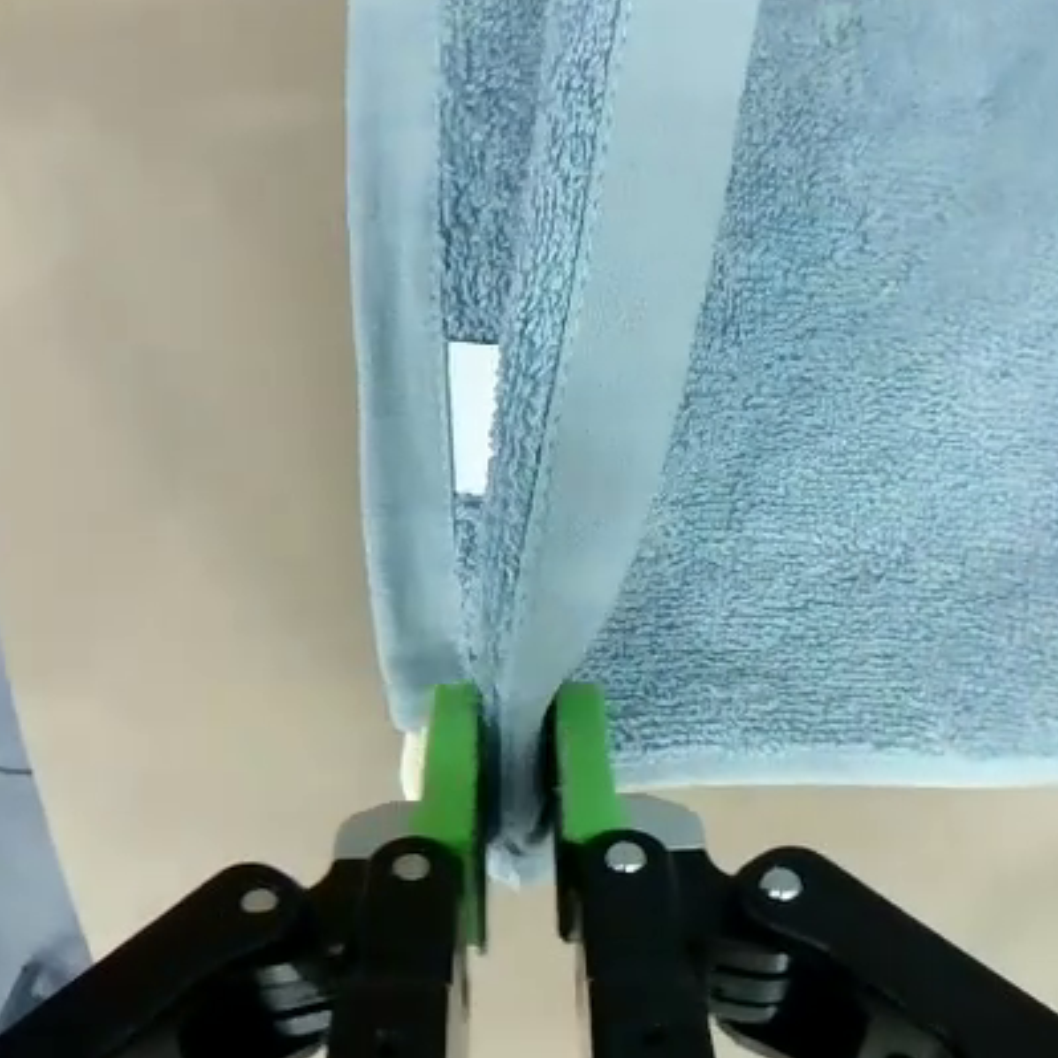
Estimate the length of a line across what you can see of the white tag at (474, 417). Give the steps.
True span ≈ 3.1 cm
Endpoints: (474, 343), (474, 494)
Apparent span = 494 - 343 = 151 px
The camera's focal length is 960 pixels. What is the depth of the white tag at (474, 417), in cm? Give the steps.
Depth = focal length * true span / apparent span = 960 * 3.1 / 151 = 19.7 cm
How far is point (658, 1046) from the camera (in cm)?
7.6
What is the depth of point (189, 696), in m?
0.223
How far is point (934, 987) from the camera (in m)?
0.081
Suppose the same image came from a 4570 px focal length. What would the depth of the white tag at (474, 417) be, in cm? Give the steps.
Depth = focal length * true span / apparent span = 4570 * 3.1 / 151 = 93.8 cm
